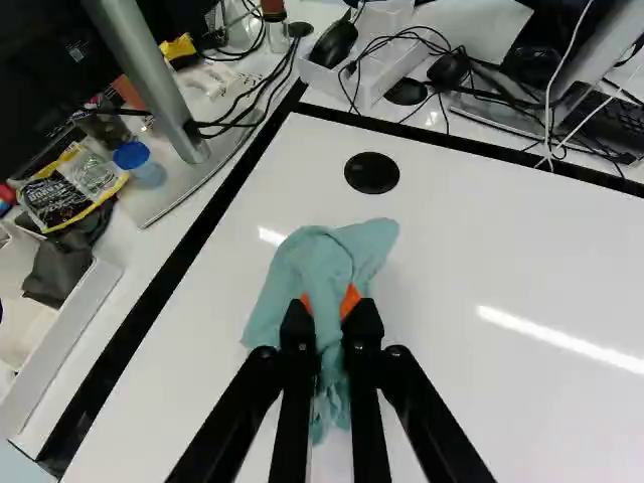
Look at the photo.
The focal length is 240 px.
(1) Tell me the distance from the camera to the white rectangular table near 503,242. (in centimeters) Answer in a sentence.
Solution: The distance between the lens and the white rectangular table near 503,242 is 33.3 centimetres.
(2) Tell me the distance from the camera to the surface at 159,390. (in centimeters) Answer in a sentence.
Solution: The distance between the lens and the surface at 159,390 is 25.7 centimetres.
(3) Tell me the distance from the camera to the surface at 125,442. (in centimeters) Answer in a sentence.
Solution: The distance between the lens and the surface at 125,442 is 23.6 centimetres.
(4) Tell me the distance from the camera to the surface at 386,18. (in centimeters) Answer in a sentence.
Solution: The distance between the lens and the surface at 386,18 is 44.0 centimetres.
